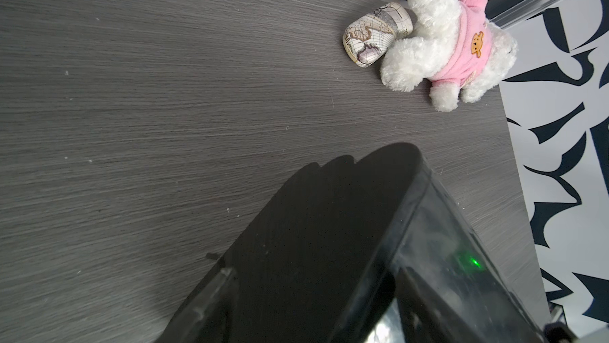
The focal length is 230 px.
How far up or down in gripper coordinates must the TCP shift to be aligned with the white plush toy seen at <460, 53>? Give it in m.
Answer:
It's 0.056 m up.
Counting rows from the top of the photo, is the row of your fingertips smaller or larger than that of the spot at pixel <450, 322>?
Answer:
The row number is smaller for the fingertips.
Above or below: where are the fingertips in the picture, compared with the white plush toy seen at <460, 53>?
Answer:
The fingertips appear below the white plush toy seen at <460, 53> in the picture.
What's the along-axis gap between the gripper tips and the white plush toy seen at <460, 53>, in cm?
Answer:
Roughly 35.1 cm.
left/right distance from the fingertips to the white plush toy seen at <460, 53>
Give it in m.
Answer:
About 0.250 m right.
